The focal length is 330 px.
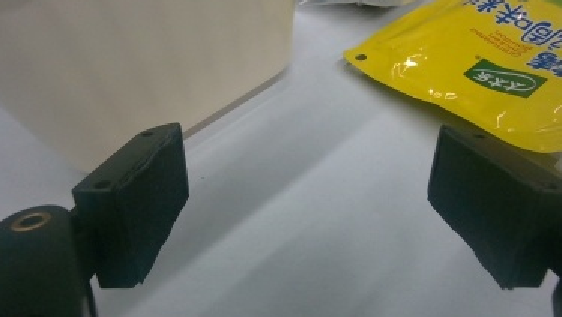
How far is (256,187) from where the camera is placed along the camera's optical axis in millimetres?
149

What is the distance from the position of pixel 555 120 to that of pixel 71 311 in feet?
0.593

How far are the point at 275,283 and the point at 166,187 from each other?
5.8cm

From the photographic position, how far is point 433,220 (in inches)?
5.22

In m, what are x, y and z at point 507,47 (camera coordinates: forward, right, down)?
(0.175, 0.125, -0.061)

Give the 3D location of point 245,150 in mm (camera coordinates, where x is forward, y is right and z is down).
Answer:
(163, -17, -4)

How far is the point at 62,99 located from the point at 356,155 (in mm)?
121

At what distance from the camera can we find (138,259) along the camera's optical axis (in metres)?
0.077

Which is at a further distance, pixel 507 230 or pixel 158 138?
pixel 158 138

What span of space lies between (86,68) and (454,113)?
0.505 feet

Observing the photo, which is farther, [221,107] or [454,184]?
[221,107]

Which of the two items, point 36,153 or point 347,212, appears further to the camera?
point 36,153

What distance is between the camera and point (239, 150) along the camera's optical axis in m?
0.163

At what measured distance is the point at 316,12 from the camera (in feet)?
0.774

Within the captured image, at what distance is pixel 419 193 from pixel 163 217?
0.106 meters

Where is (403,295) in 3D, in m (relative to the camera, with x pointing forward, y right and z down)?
(0.116, 0.044, 0.049)

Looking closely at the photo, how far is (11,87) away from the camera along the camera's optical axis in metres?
0.103

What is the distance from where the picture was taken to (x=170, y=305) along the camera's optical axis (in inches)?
4.77

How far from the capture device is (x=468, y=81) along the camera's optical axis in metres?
0.166

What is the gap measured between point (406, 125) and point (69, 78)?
14.5 cm

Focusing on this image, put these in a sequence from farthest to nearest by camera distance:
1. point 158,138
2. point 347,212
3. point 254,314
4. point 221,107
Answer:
1. point 221,107
2. point 347,212
3. point 254,314
4. point 158,138

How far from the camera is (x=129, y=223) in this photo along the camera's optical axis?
0.073 metres

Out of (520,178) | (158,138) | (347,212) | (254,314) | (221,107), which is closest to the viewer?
(520,178)
